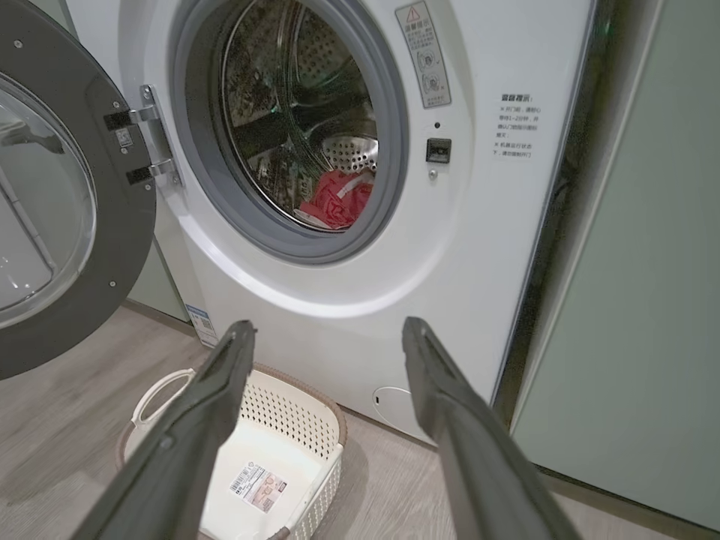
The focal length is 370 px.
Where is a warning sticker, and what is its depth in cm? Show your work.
Location: (256, 486)
Edges: (239, 474), (278, 498)
Span in the image = √((278 - 239)² + (498 - 474)²) = 46 px
True span ≈ 7.5 cm
Depth = focal length × true span / span in the image = 370 × 7.5 / 46 = 60.3 cm
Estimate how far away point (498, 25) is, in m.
0.251
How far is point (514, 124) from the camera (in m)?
0.280
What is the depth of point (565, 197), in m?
0.340
